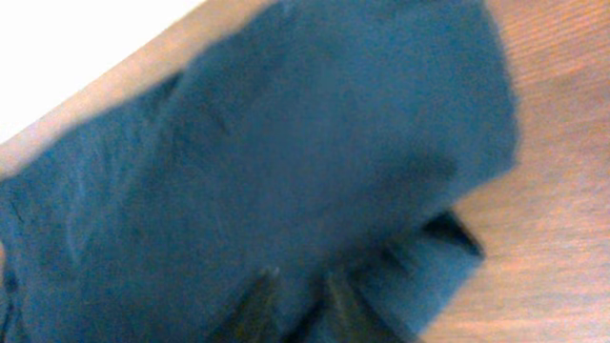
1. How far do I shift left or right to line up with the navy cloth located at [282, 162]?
1.2 cm left
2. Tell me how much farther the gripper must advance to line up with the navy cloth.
9.8 cm
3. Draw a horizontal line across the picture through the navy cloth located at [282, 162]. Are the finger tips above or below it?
below
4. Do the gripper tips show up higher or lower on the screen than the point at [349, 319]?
higher
